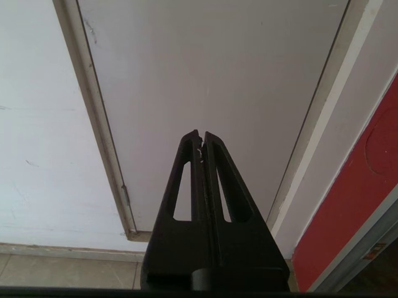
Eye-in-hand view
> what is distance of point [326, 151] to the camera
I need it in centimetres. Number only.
70.9
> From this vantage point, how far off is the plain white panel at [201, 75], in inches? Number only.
23.7
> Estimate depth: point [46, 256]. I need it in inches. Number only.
46.2
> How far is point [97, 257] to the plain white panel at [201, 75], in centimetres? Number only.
97.4
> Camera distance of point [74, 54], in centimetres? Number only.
54.9
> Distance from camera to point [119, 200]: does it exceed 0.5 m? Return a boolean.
True
